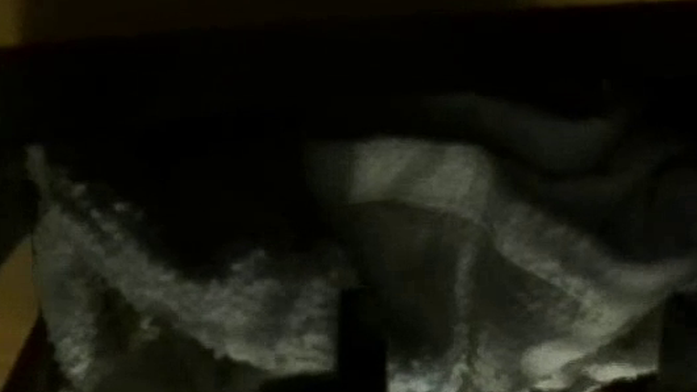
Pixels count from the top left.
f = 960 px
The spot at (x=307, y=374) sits 16.4 centimetres from the camera.
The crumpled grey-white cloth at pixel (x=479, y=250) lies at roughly 16.7 centimetres from the camera.
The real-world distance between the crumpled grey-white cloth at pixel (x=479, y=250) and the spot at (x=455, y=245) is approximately 0.5 centimetres.
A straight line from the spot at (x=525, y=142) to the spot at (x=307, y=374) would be 5.5 centimetres long.
